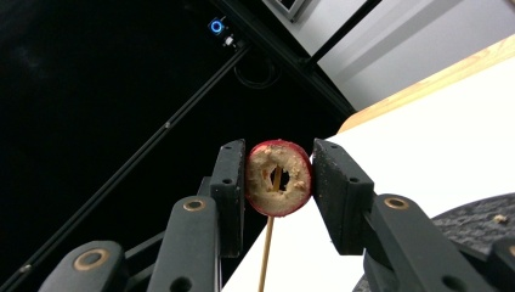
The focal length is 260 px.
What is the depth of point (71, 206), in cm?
107.8
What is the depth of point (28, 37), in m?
1.118
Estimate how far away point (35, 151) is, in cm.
106.5
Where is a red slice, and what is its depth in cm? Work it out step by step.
Position in the image: (273, 153)
Edges: (278, 140), (278, 215)
Span in pixels = 215 - 140 = 75 px
Actual span: about 2.6 cm
Distance from the camera = focal length * actual span / span in pixels = 260 * 2.6 / 75 = 9.0 cm
